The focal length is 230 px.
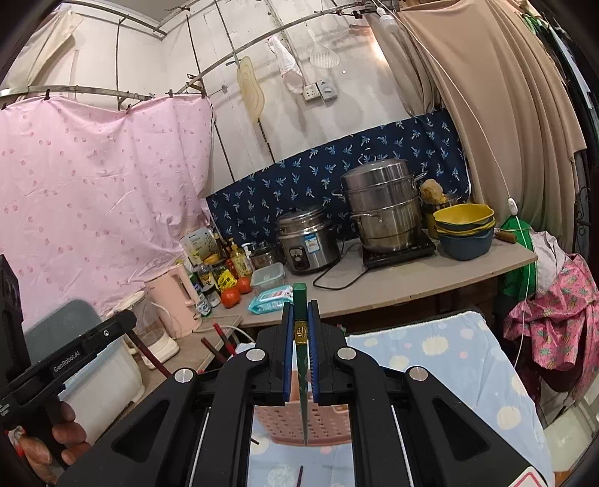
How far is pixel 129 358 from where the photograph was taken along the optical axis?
0.446 m

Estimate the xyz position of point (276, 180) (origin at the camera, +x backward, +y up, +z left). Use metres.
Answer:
(-1.178, 0.373, 0.127)

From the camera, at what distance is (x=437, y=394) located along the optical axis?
53mm

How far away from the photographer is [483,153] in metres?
0.741

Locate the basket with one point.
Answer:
[299,421]

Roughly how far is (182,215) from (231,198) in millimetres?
302

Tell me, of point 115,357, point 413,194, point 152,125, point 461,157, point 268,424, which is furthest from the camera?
point 152,125

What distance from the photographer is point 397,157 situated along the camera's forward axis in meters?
0.998

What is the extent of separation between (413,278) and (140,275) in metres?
1.043

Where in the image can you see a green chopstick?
[301, 374]

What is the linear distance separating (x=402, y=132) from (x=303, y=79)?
1.748 feet

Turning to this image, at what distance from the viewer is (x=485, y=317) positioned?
27.23 inches

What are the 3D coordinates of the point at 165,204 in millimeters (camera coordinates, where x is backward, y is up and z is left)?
(-1021, 242, 692)

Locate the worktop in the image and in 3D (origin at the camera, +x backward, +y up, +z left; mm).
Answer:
(442,359), at (-377, -223, -292)

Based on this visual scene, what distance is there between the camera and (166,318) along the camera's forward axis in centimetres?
69.6

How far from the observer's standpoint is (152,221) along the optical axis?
3.051ft

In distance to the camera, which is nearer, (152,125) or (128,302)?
(128,302)

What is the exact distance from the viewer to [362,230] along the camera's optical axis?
849 millimetres

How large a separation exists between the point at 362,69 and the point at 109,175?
4.511 ft

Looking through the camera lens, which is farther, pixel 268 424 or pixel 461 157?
pixel 461 157
